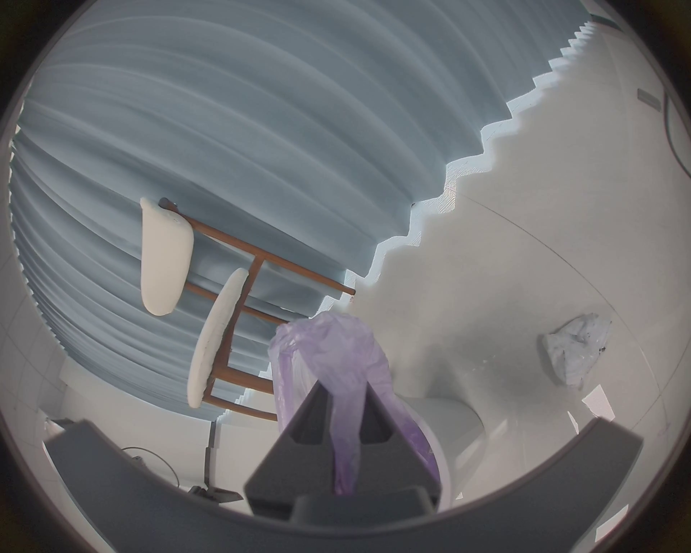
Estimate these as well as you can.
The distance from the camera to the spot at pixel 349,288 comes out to seventy-four centimetres.
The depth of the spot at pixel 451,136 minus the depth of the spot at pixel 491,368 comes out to sixteen centimetres.
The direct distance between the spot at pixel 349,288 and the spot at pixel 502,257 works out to fifty-three centimetres.
